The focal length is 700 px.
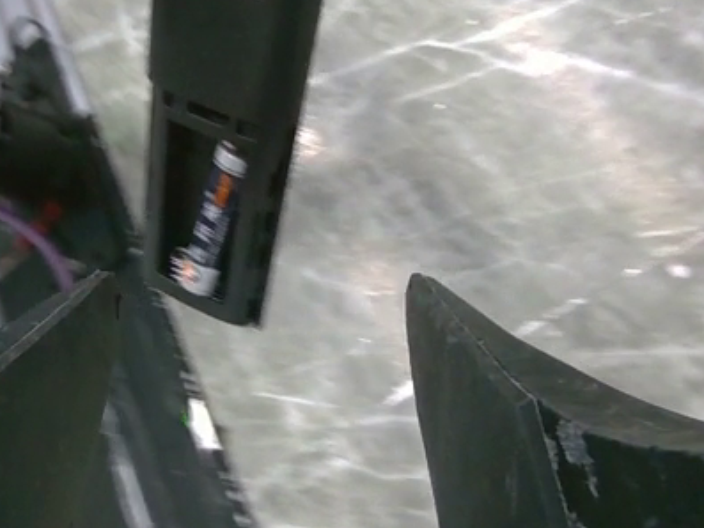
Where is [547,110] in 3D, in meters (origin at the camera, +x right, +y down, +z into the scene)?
(0.099, -0.079, 0.361)

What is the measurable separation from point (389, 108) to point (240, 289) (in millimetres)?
242

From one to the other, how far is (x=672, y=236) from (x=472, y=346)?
26.6 centimetres

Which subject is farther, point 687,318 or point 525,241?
point 525,241

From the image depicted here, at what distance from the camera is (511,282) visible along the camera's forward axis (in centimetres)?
35.9

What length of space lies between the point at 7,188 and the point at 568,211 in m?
0.335

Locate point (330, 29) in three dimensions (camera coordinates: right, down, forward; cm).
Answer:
(-1.3, -14.2, 41.2)

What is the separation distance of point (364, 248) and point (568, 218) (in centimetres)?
10.7

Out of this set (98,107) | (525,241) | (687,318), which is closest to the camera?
(687,318)

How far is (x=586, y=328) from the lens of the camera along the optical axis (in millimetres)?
344

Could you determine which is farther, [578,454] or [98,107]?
[98,107]

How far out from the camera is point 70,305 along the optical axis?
0.388ft

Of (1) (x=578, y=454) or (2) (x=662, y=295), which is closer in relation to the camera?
(1) (x=578, y=454)

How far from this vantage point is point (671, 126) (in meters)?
0.340

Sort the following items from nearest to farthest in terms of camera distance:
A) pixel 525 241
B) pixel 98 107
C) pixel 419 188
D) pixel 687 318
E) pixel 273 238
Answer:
1. pixel 273 238
2. pixel 687 318
3. pixel 525 241
4. pixel 419 188
5. pixel 98 107

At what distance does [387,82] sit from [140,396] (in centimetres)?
24.2

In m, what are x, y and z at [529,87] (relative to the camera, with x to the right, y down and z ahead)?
(0.092, -0.092, 0.366)

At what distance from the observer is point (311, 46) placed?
141 millimetres

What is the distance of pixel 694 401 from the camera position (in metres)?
0.326

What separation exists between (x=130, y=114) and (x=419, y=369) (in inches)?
15.14

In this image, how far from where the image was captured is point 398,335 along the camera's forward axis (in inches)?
14.83

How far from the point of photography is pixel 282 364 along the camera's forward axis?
0.399m

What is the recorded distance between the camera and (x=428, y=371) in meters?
0.130
